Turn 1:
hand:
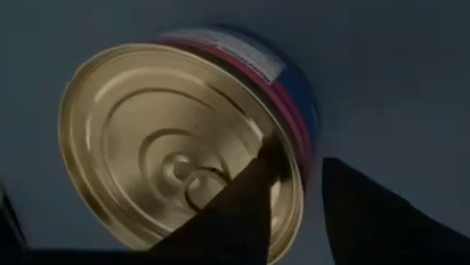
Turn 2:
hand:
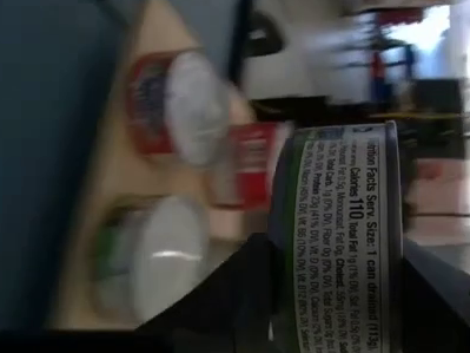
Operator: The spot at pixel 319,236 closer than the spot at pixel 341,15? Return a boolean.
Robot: true
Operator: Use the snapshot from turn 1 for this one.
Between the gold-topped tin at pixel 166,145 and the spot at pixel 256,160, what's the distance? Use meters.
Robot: 0.034 m
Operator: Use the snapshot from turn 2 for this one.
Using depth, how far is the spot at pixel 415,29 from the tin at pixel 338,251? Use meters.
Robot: 3.938 m
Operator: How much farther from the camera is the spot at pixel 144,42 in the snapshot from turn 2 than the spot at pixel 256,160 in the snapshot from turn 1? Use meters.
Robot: 0.172 m
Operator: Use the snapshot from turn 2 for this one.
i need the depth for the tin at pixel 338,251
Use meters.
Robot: 0.090 m
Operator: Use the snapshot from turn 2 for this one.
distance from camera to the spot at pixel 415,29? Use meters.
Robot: 3.383 m
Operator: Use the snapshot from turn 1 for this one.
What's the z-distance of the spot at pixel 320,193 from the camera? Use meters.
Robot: 0.154 m
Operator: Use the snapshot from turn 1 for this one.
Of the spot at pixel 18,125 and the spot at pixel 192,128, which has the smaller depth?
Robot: the spot at pixel 192,128
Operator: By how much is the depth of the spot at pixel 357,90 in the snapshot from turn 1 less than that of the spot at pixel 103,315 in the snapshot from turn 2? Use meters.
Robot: 0.110 m
